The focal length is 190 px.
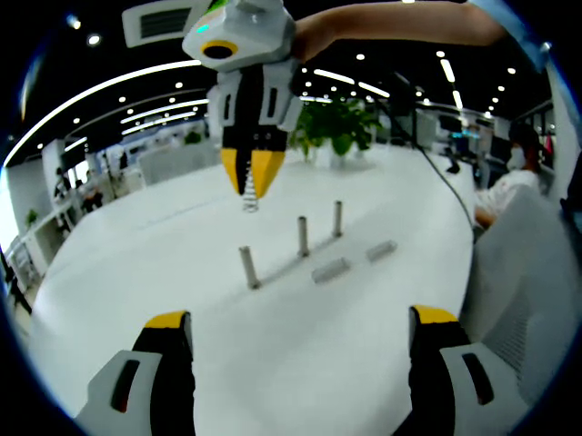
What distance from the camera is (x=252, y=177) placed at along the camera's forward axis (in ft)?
0.579

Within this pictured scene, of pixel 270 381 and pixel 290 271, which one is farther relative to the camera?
pixel 290 271

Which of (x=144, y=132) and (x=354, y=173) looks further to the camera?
(x=144, y=132)

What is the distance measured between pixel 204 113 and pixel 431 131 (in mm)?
6146

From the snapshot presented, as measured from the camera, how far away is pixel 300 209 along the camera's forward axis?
40.8 centimetres

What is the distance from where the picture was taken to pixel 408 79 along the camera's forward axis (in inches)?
53.28

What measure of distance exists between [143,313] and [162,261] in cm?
11.5

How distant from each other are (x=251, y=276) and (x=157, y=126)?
5960mm

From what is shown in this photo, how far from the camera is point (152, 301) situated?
0.188m

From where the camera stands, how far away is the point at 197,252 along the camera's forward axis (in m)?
0.287

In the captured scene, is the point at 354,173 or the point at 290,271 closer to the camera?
the point at 290,271

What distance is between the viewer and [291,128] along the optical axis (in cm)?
14.4

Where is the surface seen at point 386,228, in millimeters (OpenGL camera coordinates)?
(159, -10, -319)

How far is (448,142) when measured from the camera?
332.6cm

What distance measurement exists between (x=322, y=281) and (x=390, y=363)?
5.00 inches

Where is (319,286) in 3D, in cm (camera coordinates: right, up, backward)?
(2.7, -7.5, -21.6)

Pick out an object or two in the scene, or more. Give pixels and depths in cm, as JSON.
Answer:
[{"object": "leafy plant", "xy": [341, 118], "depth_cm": 58.1}]

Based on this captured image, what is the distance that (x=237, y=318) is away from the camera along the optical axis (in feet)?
0.587
